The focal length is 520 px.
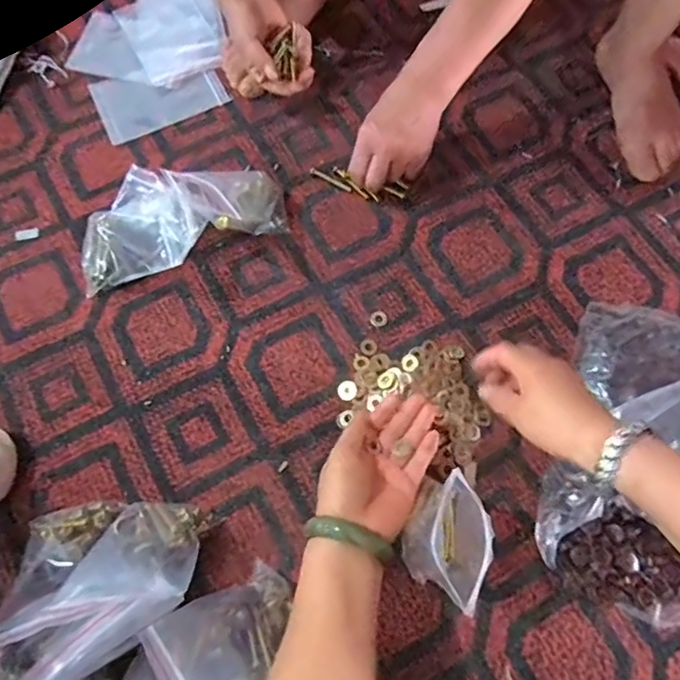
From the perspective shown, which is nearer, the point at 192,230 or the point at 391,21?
the point at 192,230

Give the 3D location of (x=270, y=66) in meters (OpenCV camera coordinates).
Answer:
(-0.074, -0.293, 0.558)

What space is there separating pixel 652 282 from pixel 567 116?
0.228 meters

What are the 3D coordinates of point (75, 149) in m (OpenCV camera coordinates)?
(-0.313, -0.225, 0.615)

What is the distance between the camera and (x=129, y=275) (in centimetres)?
54.3

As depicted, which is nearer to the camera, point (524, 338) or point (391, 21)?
point (524, 338)

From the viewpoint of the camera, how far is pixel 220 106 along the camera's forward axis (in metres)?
0.638

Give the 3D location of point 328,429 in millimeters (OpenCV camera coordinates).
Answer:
(-11, 87, 507)

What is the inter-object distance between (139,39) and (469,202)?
469 mm

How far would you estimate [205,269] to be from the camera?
56.3 centimetres

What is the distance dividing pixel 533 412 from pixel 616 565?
17.6 centimetres

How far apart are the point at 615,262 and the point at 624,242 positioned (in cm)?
2.7

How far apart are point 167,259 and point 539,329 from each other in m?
0.377

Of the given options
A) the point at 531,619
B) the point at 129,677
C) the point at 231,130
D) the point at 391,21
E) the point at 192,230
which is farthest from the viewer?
the point at 391,21

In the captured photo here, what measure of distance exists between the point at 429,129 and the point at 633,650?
506 mm

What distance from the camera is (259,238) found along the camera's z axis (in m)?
0.576

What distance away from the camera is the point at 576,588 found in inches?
18.04

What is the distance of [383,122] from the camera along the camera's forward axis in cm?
51.9

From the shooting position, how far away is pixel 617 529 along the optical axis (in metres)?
0.462

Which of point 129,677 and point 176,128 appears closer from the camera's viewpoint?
point 129,677

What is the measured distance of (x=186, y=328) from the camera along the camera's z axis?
1.773 feet

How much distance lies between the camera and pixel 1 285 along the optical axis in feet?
1.828

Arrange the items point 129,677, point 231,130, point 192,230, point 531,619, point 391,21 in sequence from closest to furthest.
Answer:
point 129,677
point 531,619
point 192,230
point 231,130
point 391,21
